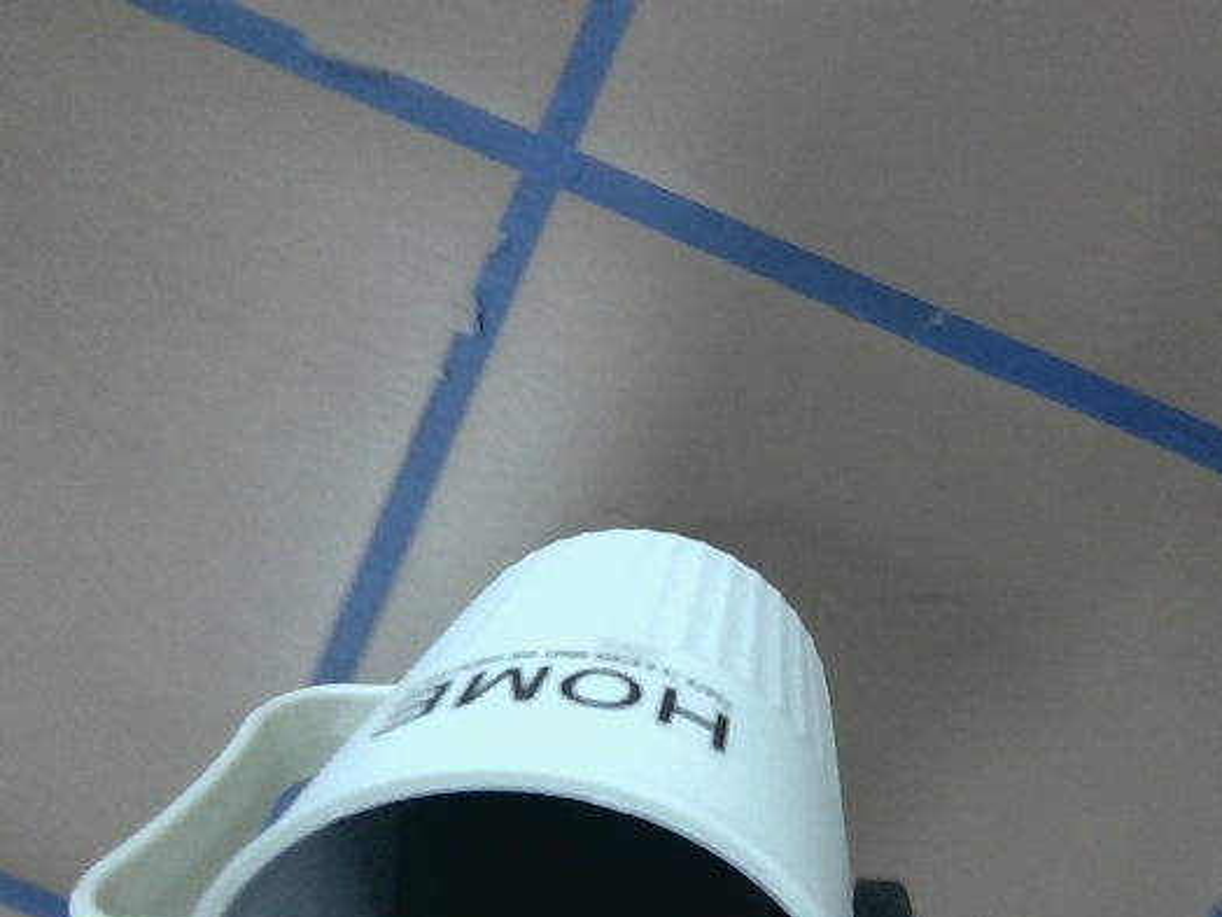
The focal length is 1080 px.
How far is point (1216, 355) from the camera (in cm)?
25.9
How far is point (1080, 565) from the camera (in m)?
0.269
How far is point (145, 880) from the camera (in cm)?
15.5
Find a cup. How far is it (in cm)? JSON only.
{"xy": [551, 838], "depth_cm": 21.1}
